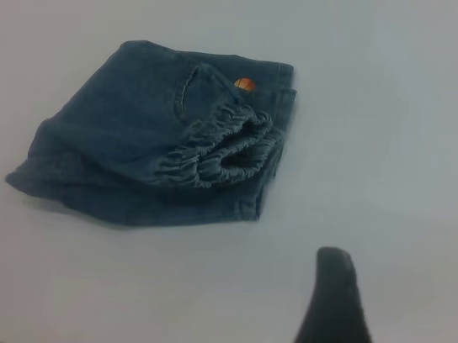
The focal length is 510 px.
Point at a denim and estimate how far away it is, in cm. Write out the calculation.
Pixel: (160, 143)
Endpoints: (48, 119), (280, 156)
Span in pixels = sqrt((280 - 48)^2 + (156 - 119)^2) = 235 px
Physical span: about 26.0 cm
Distance = focal length * physical span / span in pixels = 510 * 26.0 / 235 = 56.4 cm
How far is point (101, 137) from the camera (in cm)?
53.4
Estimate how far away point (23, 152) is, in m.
0.595
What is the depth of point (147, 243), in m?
0.499
